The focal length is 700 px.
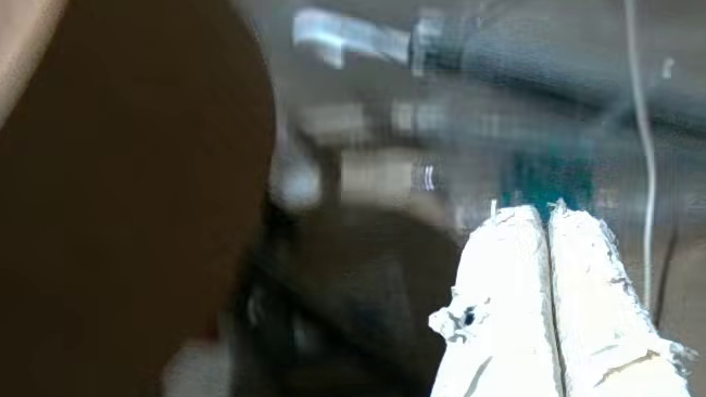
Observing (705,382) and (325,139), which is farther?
(325,139)

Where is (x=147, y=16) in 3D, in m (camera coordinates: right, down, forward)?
(-0.081, -0.072, 0.311)

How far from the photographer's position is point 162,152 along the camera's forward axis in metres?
0.32

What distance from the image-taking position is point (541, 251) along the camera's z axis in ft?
0.32

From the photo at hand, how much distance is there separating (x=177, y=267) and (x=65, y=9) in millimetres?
120

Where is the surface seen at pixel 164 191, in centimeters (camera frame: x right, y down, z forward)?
(-8.0, -0.2, 32.4)

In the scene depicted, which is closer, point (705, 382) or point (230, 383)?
point (705, 382)

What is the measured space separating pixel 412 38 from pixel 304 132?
277 millimetres

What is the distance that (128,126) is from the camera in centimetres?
30.1

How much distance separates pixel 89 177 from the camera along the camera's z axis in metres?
0.29

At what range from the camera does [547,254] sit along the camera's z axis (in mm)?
101

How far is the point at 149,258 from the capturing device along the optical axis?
325 millimetres

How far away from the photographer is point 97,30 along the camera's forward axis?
28.4 centimetres

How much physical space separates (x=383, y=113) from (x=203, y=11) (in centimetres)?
54.4

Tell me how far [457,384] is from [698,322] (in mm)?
718

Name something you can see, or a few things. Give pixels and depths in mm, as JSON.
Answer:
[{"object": "folded umbrella", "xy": [655, 111], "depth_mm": 674}]

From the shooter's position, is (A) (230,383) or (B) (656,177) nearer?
(B) (656,177)

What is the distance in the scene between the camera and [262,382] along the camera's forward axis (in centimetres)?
84.0
